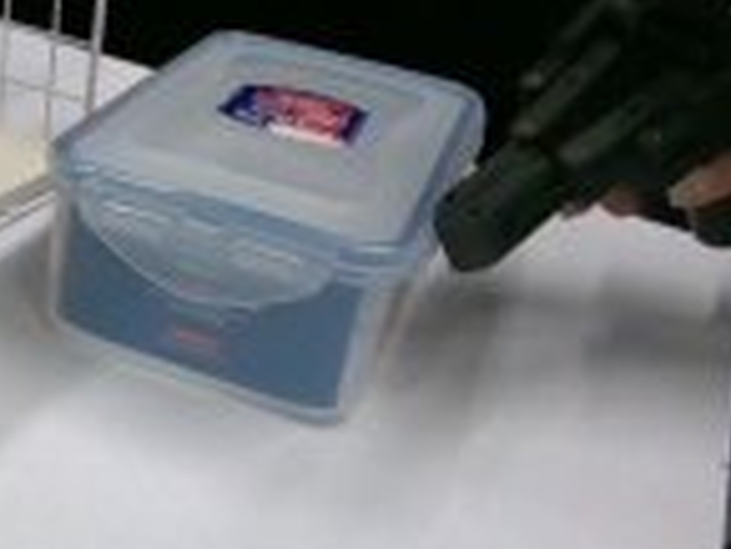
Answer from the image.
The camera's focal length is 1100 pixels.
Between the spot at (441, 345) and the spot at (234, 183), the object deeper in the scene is the spot at (441, 345).
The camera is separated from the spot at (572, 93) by 37.2 cm.
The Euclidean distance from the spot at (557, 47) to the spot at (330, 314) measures 12.4 cm.
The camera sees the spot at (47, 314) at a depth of 37.9 cm.
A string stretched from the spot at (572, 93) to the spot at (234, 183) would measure 11.3 cm.
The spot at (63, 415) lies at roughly 33.1 cm from the camera.
